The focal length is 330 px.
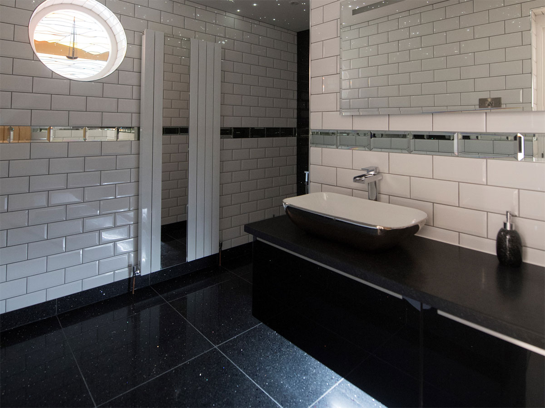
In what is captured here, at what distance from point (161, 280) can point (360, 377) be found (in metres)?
2.21

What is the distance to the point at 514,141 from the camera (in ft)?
4.61

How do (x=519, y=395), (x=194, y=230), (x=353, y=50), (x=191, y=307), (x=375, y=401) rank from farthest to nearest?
1. (x=194, y=230)
2. (x=191, y=307)
3. (x=353, y=50)
4. (x=375, y=401)
5. (x=519, y=395)

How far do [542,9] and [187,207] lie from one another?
274 centimetres

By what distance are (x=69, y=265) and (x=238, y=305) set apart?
136 centimetres

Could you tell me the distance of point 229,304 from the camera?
273 cm

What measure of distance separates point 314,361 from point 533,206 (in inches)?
56.6

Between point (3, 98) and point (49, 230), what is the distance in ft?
3.11

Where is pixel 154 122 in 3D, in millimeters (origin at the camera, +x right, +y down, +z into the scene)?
(-1011, -697, 2807)

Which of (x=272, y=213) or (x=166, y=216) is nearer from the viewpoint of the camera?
(x=166, y=216)

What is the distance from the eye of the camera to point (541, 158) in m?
1.34

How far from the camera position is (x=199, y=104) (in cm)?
307

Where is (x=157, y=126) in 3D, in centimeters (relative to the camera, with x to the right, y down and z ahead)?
(-99, -67, 283)

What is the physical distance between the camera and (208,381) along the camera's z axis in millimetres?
1863

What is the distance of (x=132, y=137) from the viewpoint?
110 inches

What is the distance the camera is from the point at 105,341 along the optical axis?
221 centimetres

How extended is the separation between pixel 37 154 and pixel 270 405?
227 centimetres

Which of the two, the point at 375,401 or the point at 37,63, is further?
the point at 37,63

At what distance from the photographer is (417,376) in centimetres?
122

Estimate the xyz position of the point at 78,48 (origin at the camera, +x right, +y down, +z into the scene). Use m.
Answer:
(-1.54, -1.23, 2.61)

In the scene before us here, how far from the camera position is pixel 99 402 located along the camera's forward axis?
1.70m

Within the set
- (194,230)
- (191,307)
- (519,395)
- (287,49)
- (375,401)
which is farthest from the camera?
(287,49)

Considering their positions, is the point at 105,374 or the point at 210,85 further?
the point at 210,85
